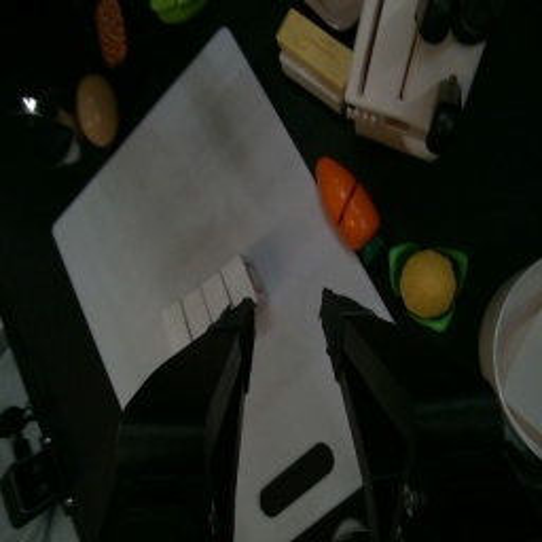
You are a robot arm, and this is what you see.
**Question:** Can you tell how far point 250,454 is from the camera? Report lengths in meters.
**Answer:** 0.324

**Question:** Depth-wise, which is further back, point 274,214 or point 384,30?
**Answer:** point 274,214

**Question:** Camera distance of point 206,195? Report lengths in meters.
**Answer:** 0.360

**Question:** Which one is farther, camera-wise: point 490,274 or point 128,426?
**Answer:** point 490,274

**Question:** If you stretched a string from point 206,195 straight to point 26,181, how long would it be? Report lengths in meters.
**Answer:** 0.269

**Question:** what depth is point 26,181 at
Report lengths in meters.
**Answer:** 0.437

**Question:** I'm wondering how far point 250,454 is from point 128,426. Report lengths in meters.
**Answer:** 0.275

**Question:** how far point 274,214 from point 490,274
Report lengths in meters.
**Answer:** 0.198

